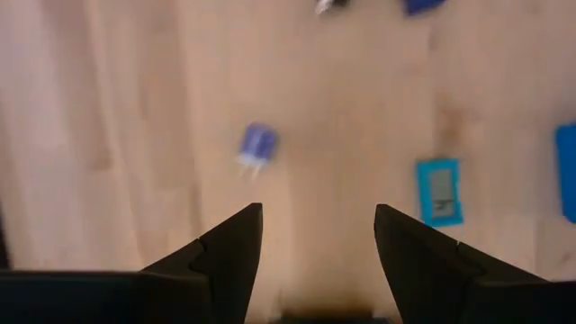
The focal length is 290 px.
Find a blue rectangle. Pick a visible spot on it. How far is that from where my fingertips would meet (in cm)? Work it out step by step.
Where the fingertips would meet: at (317, 215), depth: about 11.0 cm
Blue rectangle: at (428, 167), depth: about 28.2 cm
Ahead = object depth - fingertip depth = 28.2 - 11.0 = 17.2 cm
Right of the fingertips: about 12.4 cm
Down from the fingertips: about -1.6 cm
Distance = sqrt(ahead^2 + right^2 + down^2) = sqrt(17.2^2 + 12.4^2 + (-1.6)^2) = 21.3 cm
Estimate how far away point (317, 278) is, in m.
0.306
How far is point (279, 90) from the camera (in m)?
0.288
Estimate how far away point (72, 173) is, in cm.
31.7
